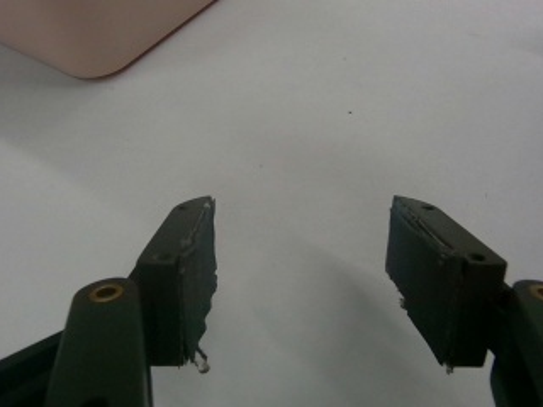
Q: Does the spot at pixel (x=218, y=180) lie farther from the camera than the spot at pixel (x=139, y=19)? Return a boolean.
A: False
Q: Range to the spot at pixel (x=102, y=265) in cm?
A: 12.9 cm
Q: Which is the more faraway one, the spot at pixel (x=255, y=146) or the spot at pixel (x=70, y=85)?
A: The spot at pixel (x=70, y=85)
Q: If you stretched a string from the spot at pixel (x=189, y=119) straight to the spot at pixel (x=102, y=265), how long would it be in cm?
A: 7.5 cm
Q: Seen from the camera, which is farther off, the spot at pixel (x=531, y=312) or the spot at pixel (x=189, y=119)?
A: The spot at pixel (x=189, y=119)
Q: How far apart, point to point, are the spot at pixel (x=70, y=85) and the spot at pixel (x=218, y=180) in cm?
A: 9.9 cm
